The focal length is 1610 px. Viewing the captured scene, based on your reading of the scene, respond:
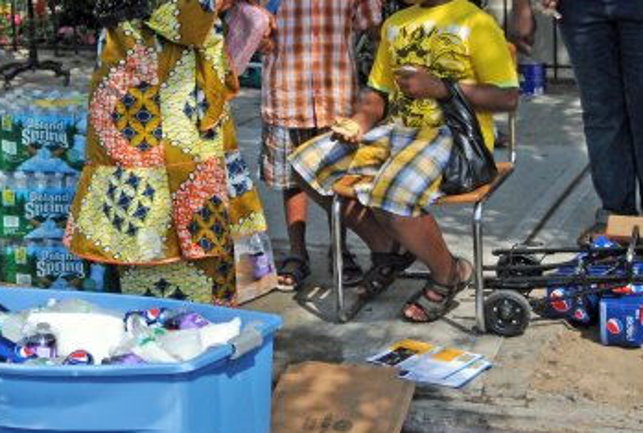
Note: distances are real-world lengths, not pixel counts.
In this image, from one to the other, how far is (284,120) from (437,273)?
938 millimetres

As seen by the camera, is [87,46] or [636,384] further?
[87,46]

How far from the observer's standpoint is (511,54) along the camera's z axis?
6.17 metres

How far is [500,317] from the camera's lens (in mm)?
6009

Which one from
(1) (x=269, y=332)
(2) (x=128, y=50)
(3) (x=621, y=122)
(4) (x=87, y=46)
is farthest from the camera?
(4) (x=87, y=46)

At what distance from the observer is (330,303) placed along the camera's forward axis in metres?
6.51

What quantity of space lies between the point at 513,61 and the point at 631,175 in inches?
43.5

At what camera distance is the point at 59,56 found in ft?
39.5

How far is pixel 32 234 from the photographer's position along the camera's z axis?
6.54 m

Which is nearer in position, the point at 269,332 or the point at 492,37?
the point at 269,332

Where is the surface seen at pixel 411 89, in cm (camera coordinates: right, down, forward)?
(33, -47, 594)

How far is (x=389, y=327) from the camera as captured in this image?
20.4ft

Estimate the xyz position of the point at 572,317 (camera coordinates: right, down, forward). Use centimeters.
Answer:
(93, 38, 601)

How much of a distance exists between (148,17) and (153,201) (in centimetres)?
67

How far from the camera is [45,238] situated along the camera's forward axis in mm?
6522

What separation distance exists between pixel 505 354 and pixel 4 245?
214cm

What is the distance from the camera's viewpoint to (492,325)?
6.04 meters

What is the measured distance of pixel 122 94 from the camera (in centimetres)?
583

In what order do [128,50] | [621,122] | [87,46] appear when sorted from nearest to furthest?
[128,50] → [621,122] → [87,46]

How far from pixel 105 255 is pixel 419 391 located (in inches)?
49.3

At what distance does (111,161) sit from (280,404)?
1.12m

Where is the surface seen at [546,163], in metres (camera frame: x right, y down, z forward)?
(1.20, -0.28, 8.54)

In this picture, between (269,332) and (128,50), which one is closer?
(269,332)
